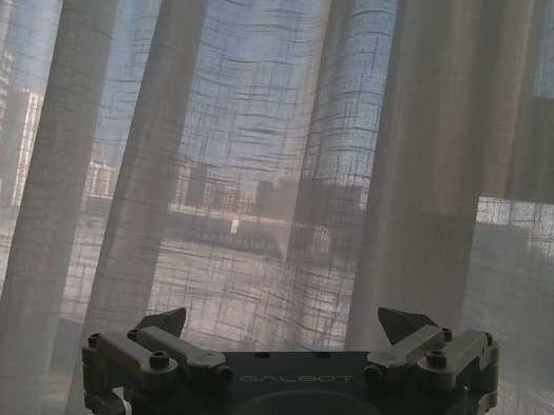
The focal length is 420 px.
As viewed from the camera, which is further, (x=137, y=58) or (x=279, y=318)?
(x=137, y=58)

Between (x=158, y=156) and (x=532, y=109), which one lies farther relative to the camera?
(x=158, y=156)

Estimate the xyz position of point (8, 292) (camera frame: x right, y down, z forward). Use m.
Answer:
(-0.310, 0.098, 0.466)

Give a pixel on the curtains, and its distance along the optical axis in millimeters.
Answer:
(271, 152), 454 millimeters

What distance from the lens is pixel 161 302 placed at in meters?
0.445

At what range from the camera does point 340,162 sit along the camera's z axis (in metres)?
0.382

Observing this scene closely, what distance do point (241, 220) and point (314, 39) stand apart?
0.209 m

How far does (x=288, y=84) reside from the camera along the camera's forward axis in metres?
0.458

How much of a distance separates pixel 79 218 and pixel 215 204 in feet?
0.629

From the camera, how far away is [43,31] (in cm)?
58.0

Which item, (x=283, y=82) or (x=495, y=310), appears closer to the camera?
(x=495, y=310)

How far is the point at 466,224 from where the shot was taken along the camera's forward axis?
14.88 inches

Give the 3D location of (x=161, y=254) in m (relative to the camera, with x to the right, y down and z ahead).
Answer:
(-0.125, 0.051, 0.449)

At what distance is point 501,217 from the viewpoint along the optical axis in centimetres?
37.3

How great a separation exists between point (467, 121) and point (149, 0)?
1.342 ft

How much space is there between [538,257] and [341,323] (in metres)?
0.178

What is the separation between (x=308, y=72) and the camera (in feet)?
1.471

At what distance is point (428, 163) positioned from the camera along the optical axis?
421mm
